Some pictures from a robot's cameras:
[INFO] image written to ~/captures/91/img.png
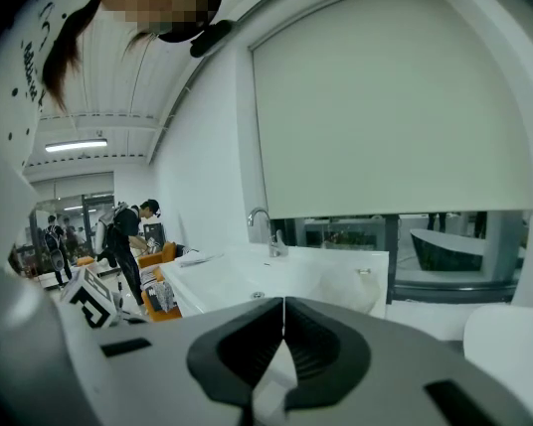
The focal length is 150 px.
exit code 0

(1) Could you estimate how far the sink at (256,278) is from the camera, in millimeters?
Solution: 739 mm
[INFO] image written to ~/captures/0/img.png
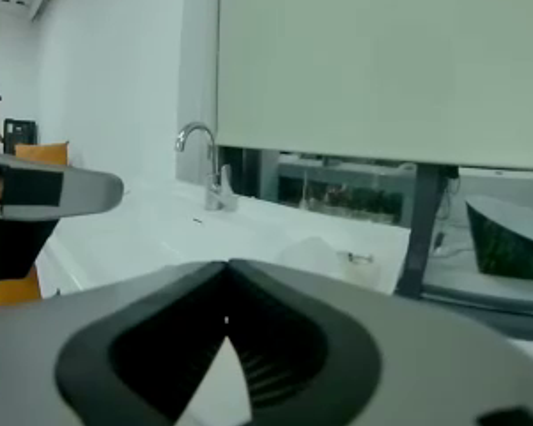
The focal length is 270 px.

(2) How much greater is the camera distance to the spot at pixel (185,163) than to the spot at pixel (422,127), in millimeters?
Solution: 347 mm
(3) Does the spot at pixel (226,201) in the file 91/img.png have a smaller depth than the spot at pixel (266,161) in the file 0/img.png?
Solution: yes
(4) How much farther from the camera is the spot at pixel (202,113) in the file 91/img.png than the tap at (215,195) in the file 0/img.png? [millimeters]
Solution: 499 mm
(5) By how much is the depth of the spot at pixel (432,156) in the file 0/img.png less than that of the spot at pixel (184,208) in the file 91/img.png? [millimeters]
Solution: 1119 mm
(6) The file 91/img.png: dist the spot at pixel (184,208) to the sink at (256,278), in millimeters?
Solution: 1448 mm
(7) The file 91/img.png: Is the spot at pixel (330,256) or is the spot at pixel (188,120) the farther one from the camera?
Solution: the spot at pixel (188,120)
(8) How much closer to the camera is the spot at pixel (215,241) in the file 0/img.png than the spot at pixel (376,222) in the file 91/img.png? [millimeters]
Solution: 374 mm
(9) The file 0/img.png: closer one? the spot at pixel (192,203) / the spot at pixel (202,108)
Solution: the spot at pixel (192,203)
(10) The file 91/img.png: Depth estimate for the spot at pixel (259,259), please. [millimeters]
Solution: 760 mm
